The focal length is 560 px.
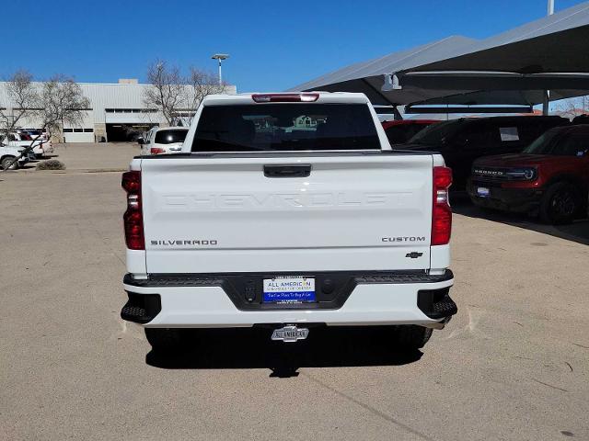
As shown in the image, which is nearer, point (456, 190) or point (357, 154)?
point (357, 154)

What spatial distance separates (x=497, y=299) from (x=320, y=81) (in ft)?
59.6

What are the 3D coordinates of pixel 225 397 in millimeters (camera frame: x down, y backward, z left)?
(1158, -3682, 454)

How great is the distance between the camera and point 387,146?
488 centimetres

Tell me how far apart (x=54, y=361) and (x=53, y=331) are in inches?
28.5

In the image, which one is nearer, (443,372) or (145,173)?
(145,173)

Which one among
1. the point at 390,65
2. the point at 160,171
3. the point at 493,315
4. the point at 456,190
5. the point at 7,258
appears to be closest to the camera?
the point at 160,171

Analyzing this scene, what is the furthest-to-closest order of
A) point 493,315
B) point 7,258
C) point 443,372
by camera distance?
point 7,258 > point 493,315 > point 443,372

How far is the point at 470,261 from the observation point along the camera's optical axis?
7.33 metres

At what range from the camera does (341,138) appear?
487cm

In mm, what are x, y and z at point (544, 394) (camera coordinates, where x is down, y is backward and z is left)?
(1134, -3664, -1625)

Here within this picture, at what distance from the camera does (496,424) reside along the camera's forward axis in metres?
3.31

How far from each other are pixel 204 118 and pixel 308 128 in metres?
0.92

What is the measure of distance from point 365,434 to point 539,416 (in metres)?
1.08

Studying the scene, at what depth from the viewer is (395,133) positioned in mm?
17062

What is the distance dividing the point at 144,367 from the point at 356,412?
5.44 ft

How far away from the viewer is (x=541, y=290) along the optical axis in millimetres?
5992

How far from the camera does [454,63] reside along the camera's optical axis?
14.4m

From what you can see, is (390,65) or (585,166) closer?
(585,166)

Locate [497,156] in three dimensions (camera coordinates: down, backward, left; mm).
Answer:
(-1223, -10773, -3880)

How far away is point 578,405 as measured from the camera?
3.50 meters

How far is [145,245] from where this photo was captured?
3410mm

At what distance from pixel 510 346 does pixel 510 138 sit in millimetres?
9583
